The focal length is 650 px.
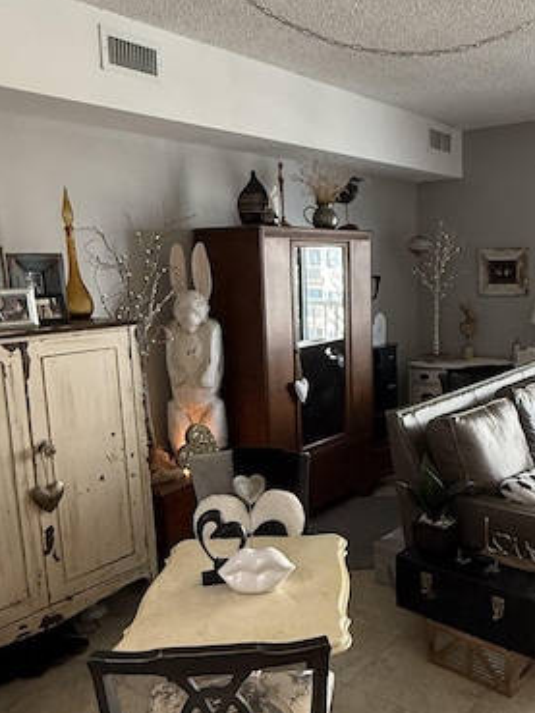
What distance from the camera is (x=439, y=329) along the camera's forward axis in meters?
5.53

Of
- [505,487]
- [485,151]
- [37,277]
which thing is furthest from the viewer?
[485,151]

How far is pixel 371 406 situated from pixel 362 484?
0.54 meters

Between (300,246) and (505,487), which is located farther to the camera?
(300,246)

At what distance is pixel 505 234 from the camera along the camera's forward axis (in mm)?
5067

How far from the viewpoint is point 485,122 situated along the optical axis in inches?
194

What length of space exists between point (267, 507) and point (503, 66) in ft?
9.41

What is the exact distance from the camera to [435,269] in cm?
538

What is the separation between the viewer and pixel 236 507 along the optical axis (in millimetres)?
1922

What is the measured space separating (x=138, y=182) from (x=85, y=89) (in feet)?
2.58

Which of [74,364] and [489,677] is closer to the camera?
[489,677]

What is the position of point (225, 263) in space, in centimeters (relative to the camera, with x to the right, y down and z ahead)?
(-20, -51, 377)

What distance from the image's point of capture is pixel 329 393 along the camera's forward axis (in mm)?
4126

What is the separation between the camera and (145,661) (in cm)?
121

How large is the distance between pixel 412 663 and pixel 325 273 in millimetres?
2322

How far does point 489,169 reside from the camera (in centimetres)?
510

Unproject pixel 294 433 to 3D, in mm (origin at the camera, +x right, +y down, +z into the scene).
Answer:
(194, 458, 3850)

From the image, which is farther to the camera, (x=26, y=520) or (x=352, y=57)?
(x=352, y=57)

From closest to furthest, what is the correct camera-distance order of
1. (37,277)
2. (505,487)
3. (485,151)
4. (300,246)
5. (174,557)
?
(174,557) → (505,487) → (37,277) → (300,246) → (485,151)

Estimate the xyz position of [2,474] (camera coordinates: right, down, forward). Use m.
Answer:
(-0.94, 0.44, 2.60)

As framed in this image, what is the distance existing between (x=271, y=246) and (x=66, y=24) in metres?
1.38

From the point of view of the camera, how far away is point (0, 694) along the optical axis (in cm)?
265

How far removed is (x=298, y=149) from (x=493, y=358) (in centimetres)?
246
